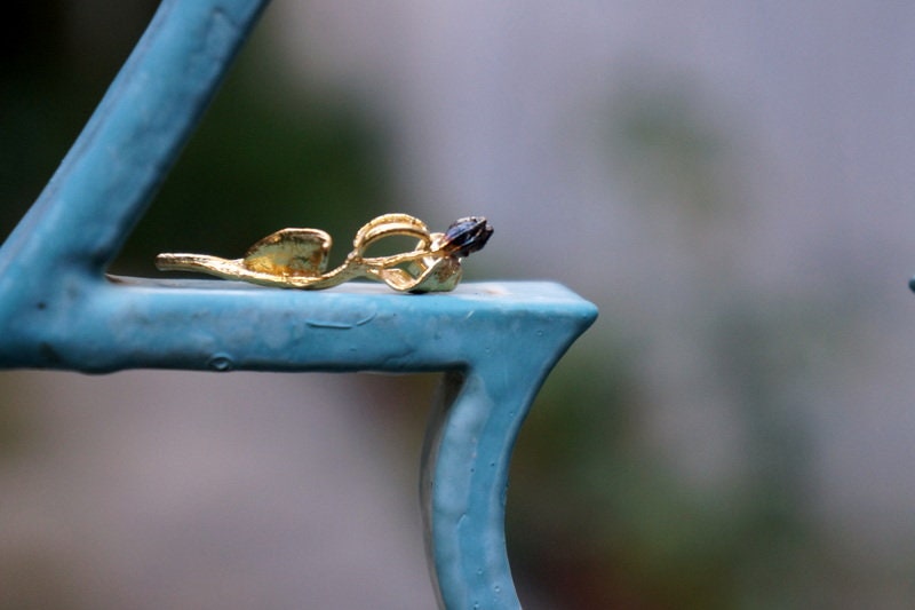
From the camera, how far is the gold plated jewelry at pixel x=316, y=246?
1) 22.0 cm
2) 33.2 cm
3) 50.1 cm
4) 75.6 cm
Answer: 1) 22.0 cm
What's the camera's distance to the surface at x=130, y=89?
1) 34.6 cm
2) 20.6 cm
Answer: 2) 20.6 cm
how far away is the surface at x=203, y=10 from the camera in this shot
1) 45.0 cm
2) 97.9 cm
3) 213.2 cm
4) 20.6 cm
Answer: 4) 20.6 cm
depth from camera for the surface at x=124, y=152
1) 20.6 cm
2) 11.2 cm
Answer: 1) 20.6 cm
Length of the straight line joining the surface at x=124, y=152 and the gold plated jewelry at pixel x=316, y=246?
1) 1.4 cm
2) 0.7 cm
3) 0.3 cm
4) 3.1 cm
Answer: 4) 3.1 cm
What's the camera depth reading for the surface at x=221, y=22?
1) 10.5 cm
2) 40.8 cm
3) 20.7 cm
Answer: 3) 20.7 cm
